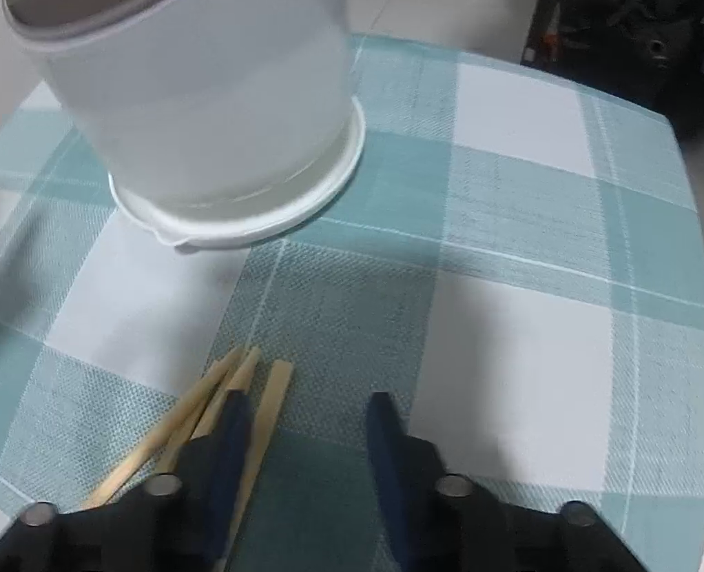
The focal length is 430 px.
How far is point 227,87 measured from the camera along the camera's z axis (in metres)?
0.098

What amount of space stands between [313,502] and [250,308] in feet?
0.230

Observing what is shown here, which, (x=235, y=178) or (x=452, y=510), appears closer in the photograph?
(x=452, y=510)

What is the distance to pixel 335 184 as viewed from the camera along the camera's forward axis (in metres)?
0.157

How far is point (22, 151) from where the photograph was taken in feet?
0.641

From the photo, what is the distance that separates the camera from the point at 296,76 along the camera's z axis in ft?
0.354

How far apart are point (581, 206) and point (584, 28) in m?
0.271

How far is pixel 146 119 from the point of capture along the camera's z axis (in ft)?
0.329

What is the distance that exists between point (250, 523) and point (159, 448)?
0.126 ft

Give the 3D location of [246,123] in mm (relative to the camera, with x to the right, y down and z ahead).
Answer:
(-29, -46, 112)

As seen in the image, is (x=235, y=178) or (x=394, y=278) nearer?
(x=235, y=178)

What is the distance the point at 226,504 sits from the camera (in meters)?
0.078

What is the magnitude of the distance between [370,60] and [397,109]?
48 mm

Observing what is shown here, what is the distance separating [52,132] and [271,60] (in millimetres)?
196

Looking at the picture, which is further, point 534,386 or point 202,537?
point 534,386

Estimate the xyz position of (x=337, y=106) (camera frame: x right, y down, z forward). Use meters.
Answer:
(-0.004, -0.060, 0.134)

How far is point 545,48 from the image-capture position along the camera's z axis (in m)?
0.812

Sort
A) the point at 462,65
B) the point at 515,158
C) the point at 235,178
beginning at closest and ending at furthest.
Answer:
the point at 235,178
the point at 515,158
the point at 462,65

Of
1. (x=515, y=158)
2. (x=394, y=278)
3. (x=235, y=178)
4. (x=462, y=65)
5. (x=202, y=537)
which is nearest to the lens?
(x=202, y=537)

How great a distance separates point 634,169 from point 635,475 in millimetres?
151

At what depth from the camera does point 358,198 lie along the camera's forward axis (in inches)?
6.75

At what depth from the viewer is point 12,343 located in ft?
0.454

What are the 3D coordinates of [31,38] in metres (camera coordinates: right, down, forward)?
(-0.082, -0.067, 0.074)
